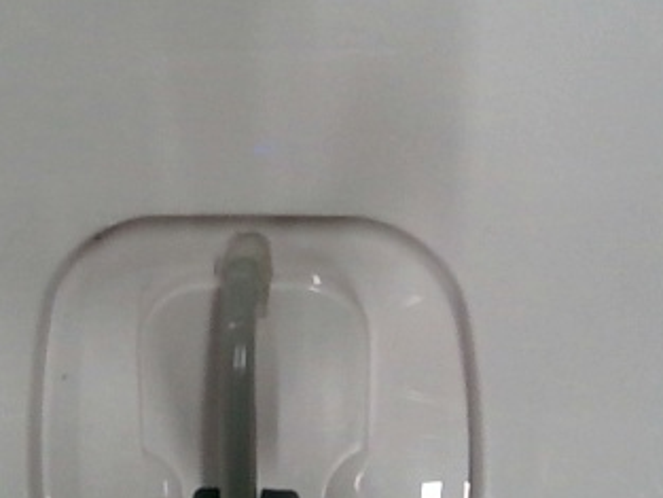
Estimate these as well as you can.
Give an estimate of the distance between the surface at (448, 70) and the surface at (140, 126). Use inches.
2.5 inches
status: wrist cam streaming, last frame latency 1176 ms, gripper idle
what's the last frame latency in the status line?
1176 ms
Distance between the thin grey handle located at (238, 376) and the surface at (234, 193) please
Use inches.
1.5 inches
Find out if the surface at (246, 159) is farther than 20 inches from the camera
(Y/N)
N
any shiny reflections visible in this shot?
Yes, several bright glints.
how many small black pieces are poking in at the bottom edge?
There are two small black pieces at the bottom edge.
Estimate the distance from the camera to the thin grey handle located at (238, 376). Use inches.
6.4 inches
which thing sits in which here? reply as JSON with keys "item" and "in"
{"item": "grey handle", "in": "rounded pale recess"}
